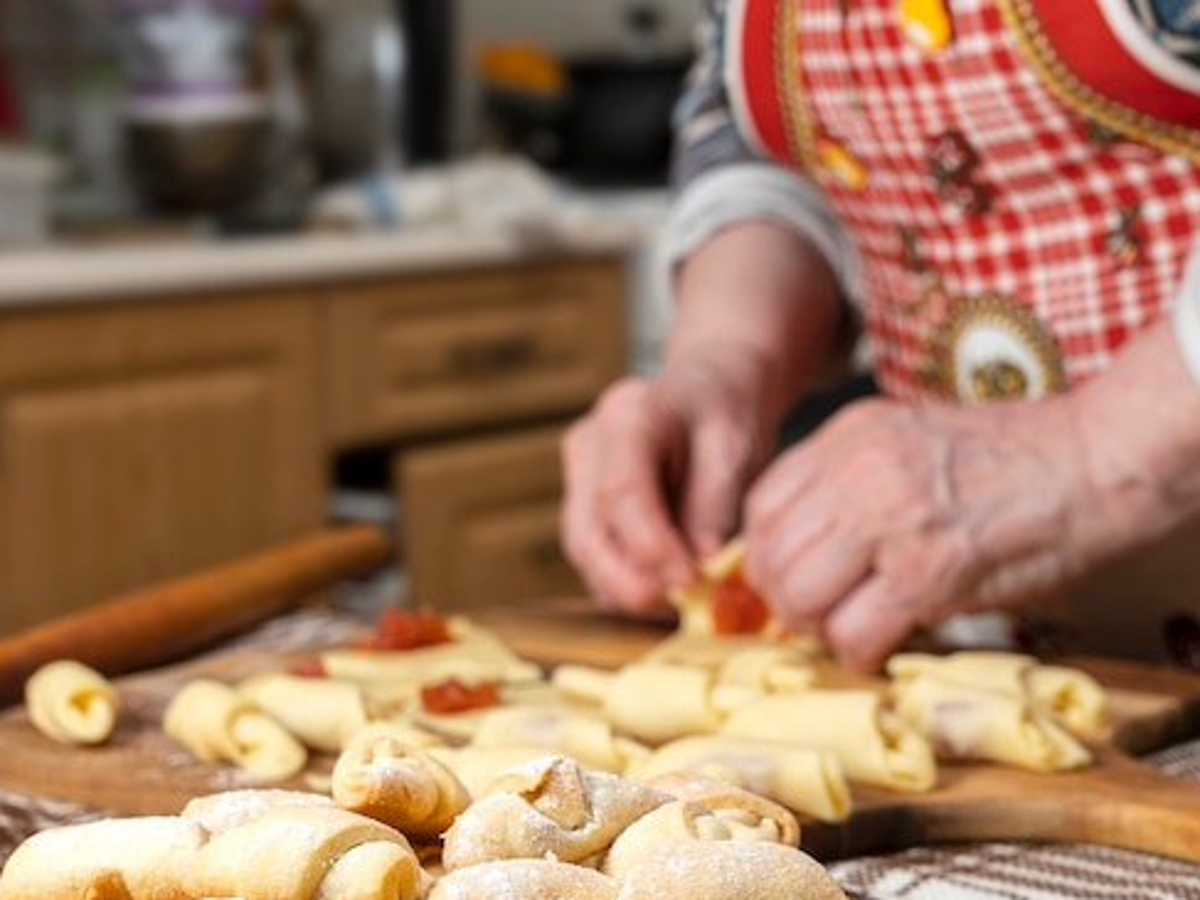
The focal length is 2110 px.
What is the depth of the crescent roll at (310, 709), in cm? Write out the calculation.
Edges: (257, 676), (344, 748)
Physical size ≈ 6.0 cm
Size in the image = sqrt((344 - 257)^2 + (748 - 676)^2) = 113 px
Distance = focal length * physical size / size in the image = 2110 * 6.0 / 113 = 112.0 cm
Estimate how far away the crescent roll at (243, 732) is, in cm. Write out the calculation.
Edges: (179, 689), (294, 778)
Physical size ≈ 7.5 cm
Size in the image = sqrt((294 - 179)^2 + (778 - 689)^2) = 145 px
Distance = focal length * physical size / size in the image = 2110 * 7.5 / 145 = 109.1 cm
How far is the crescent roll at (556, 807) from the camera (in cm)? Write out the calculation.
Edges: (459, 815), (663, 804)
Physical size ≈ 6.4 cm
Size in the image = sqrt((663 - 459)^2 + (815 - 804)^2) = 204 px
Distance = focal length * physical size / size in the image = 2110 * 6.4 / 204 = 66.2 cm
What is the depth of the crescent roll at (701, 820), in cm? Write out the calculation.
Edges: (604, 857), (799, 825)
Physical size ≈ 6.4 cm
Size in the image = sqrt((799 - 604)^2 + (857 - 825)^2) = 198 px
Distance = focal length * physical size / size in the image = 2110 * 6.4 / 198 = 68.2 cm
